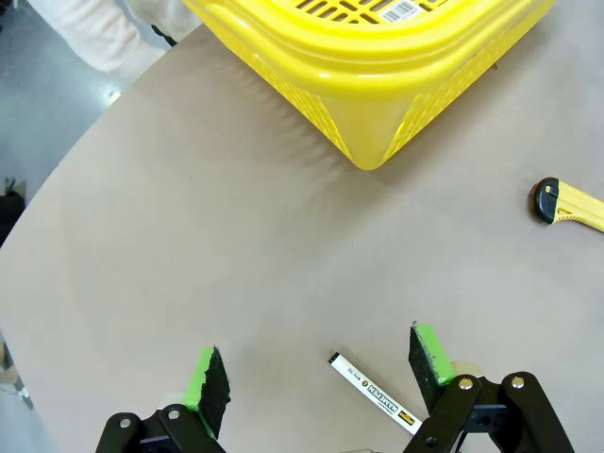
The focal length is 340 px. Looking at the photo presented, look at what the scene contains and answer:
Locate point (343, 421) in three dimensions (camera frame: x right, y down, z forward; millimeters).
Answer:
(27, 134, 231)

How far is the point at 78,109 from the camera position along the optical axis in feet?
4.594

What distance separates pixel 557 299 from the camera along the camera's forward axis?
0.217 m

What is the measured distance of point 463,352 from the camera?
225 millimetres

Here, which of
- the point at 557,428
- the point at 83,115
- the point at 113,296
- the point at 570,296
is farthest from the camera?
the point at 83,115

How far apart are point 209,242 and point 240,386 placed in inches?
4.54

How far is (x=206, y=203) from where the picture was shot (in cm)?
26.3

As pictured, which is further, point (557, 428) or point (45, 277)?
point (45, 277)

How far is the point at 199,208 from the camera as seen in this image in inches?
10.38

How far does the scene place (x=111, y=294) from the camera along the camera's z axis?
0.269 meters

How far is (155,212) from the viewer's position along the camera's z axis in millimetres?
270

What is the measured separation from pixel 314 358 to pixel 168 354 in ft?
0.398

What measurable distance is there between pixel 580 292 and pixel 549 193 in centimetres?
8.7

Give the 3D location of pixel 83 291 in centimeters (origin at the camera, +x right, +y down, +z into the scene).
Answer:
(-21.3, 4.6, 27.4)

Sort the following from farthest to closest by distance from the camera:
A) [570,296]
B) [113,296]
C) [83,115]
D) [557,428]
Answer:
[83,115] → [113,296] → [570,296] → [557,428]

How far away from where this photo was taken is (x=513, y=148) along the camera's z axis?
233 millimetres

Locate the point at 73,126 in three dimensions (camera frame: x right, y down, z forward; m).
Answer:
(-1.206, -0.595, 1.394)

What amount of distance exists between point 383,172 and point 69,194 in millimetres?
304

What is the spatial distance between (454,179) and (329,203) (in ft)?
0.318

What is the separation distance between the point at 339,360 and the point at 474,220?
14.3 cm

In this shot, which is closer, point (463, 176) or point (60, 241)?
point (463, 176)

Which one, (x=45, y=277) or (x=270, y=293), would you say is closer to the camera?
(x=270, y=293)

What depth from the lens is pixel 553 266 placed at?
0.722ft
